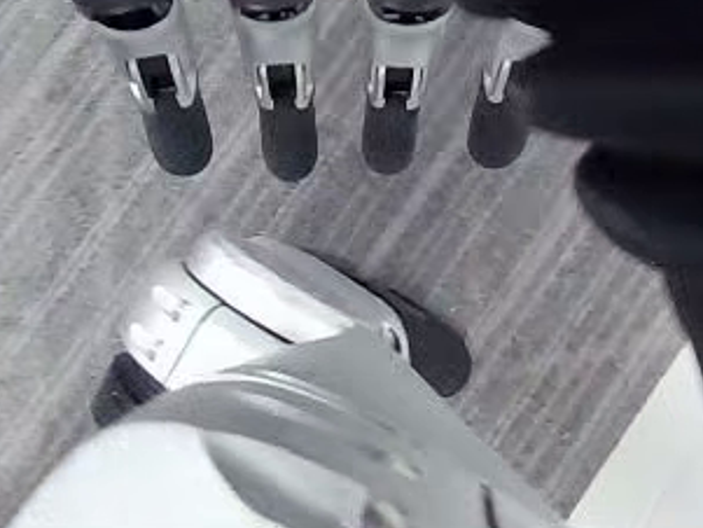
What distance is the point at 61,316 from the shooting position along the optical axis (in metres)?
0.506

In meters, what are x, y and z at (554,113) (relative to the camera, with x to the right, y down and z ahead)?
(0.021, -0.015, 0.070)

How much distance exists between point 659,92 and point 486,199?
0.525 m

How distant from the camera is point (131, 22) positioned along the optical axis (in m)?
0.147

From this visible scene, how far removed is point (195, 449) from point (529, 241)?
49.4cm

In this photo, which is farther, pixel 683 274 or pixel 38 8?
pixel 38 8

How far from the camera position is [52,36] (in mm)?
491

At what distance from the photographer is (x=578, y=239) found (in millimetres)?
585

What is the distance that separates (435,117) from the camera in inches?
22.29

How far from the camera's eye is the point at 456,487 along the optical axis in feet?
0.445

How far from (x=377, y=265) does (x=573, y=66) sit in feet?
1.671

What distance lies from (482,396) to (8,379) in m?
0.357

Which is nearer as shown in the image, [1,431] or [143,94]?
[143,94]

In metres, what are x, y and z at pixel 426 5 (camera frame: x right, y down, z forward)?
(0.016, -0.054, 0.143)

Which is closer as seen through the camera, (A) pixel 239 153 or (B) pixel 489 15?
(B) pixel 489 15

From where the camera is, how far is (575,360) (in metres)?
0.596

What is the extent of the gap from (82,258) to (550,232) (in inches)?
14.31

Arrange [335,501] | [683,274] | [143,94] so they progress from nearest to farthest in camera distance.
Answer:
[683,274] < [335,501] < [143,94]

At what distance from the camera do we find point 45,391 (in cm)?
51.1

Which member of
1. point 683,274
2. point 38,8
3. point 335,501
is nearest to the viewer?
point 683,274

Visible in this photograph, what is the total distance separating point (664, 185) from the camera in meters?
0.067

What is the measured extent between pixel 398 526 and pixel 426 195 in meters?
0.470

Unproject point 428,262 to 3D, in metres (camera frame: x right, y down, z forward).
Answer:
(0.064, -0.002, 0.578)
